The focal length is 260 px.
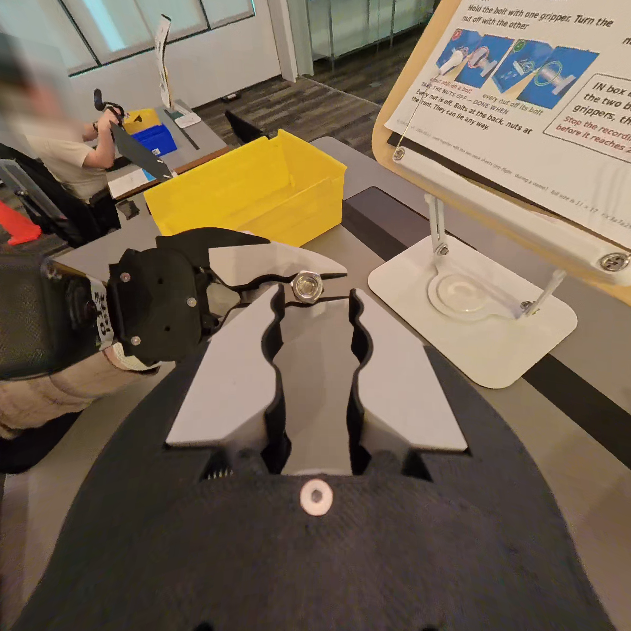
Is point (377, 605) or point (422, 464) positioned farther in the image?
point (422, 464)

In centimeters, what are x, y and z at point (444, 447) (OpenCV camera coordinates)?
(3.0, 3.1, 6.2)

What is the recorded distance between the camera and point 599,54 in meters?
0.180

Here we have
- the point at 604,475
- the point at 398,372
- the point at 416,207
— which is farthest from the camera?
the point at 416,207

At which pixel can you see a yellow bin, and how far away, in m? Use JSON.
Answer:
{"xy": [252, 191], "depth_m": 0.548}

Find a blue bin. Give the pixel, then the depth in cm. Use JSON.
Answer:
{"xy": [153, 138], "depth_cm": 171.6}

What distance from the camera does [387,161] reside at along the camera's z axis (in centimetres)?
29.3

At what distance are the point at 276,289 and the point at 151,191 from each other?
0.469 metres

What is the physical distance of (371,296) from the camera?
1.288ft

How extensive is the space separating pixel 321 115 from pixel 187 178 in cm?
377.5

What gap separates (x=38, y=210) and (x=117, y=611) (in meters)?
2.144

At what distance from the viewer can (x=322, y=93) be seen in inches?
150.85

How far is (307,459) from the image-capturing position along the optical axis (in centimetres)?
28.4

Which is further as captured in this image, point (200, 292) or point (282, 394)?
point (200, 292)

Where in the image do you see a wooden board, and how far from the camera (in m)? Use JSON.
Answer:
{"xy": [391, 100], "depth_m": 0.292}

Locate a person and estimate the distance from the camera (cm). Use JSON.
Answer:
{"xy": [68, 164], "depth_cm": 165.6}

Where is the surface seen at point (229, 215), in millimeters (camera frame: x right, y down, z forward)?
(-179, -209, 550)

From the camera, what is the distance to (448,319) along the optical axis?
0.347m

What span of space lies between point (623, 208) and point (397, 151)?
0.577 ft

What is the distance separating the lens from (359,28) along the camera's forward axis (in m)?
4.248

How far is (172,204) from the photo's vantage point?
19.09 inches

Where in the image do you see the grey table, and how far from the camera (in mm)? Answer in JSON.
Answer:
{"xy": [563, 444], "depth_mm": 258}
